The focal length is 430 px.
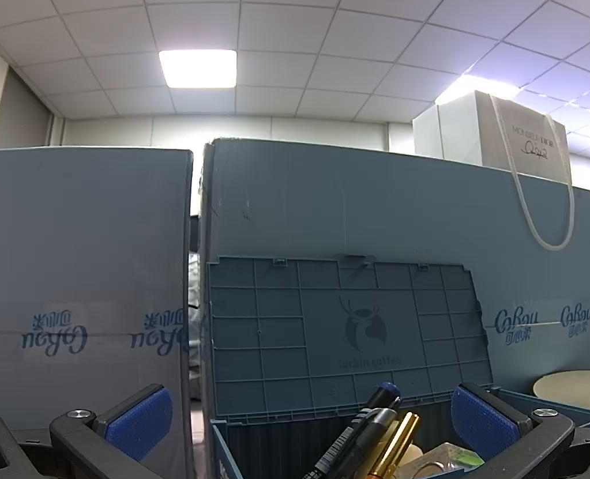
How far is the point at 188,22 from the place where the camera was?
2.51 meters

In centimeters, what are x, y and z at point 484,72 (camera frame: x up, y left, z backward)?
(137.5, -148.8, -303.5)

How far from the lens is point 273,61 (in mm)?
3076

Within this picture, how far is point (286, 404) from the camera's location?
0.24m

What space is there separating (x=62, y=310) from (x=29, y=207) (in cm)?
8.1

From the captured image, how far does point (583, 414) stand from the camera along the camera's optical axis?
7.47 inches

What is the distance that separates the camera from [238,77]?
3322mm

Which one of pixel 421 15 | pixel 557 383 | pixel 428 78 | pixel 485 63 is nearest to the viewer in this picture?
pixel 557 383

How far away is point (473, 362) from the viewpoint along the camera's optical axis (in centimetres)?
28.7

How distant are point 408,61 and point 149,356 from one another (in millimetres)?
3230

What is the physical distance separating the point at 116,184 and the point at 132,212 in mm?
25

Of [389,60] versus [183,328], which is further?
[389,60]

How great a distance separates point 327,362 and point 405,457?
0.08 meters

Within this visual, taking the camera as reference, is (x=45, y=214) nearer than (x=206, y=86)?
Yes

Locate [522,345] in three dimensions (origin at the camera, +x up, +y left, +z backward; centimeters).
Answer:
(-8.9, -19.8, -32.9)

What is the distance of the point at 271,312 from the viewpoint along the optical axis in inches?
10.28

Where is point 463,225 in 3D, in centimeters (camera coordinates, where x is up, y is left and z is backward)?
(1.3, -13.6, -33.1)

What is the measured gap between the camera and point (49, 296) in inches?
10.76

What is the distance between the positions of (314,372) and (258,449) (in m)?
0.06

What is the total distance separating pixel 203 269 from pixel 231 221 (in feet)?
0.13

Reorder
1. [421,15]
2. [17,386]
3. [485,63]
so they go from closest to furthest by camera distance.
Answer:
[17,386], [421,15], [485,63]

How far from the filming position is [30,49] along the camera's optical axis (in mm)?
2484

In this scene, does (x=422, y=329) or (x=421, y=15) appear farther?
(x=421, y=15)
